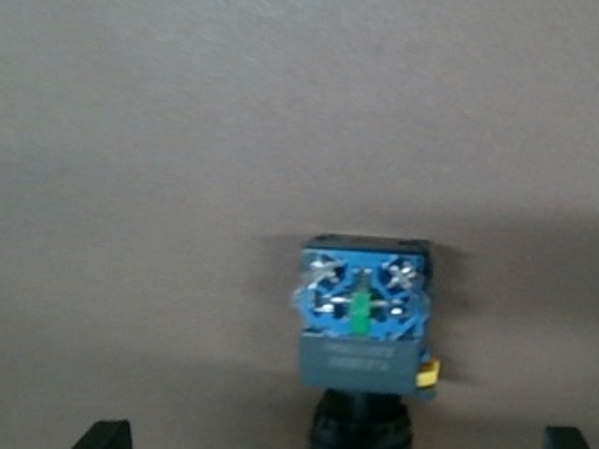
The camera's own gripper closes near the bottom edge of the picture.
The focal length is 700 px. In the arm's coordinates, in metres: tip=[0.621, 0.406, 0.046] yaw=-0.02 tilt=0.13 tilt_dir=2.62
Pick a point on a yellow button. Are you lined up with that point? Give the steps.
Yellow button: pixel (358, 374)
Where the gripper would land: (361, 400)
Offset right in the image ~ 0.000 m
Offset up in the image ~ 0.009 m
Image right, in the arm's axes = (cos(yaw), sin(yaw)) = (cos(-0.02), sin(-0.02)) = (1.000, -0.020)
Image up, in the arm's axes = (-sin(yaw), cos(yaw)) = (0.020, 1.000)
Move = offset right * image right + offset up * image up = 0.000 * (1.000, -0.020) + 0.009 * (0.020, 1.000) = (0.000, 0.009) m
Goal = tip + move = (0.621, 0.406) + (0.000, 0.009) = (0.621, 0.415) m
Length of the move = sqrt(0.000**2 + 0.009**2) = 0.009 m
Lined up (within 0.02 m)? 0.009 < 0.02, so yes
